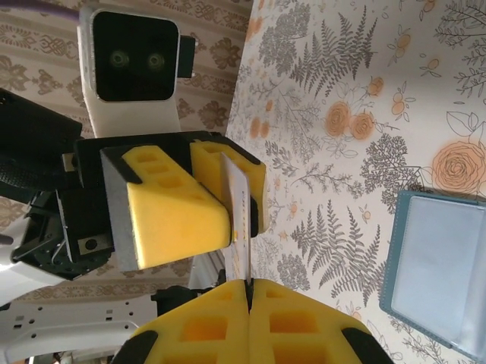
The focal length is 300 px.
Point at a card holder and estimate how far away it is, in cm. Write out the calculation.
Location: (444, 273)
Endpoints: (432, 194), (432, 338)
Span in pixels = 338 - 194 = 144 px
True span: about 10.7 cm
Distance = focal length * true span / span in pixels = 300 * 10.7 / 144 = 22.3 cm
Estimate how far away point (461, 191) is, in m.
0.210
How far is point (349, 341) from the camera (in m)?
0.058
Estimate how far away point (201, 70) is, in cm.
66.7
